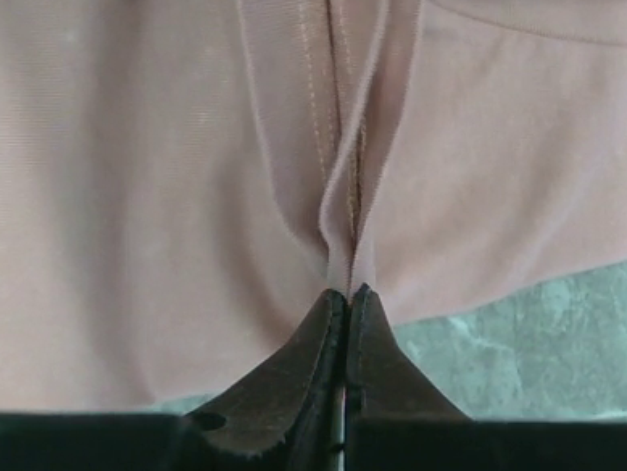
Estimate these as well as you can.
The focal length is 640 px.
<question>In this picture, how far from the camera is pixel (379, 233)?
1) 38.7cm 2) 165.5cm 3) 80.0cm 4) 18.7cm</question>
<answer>4) 18.7cm</answer>
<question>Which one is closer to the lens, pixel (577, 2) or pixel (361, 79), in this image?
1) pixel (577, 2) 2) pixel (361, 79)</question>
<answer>2) pixel (361, 79)</answer>
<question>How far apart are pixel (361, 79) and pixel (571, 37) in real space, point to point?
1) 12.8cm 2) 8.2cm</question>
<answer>2) 8.2cm</answer>
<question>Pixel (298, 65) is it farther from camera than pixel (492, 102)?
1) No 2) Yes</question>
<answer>1) No</answer>
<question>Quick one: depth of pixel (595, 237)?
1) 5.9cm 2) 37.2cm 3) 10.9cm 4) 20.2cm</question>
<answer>4) 20.2cm</answer>
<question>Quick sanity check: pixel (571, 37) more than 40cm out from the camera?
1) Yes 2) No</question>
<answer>2) No</answer>
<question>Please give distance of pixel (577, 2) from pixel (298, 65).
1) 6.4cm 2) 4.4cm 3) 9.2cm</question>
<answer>3) 9.2cm</answer>
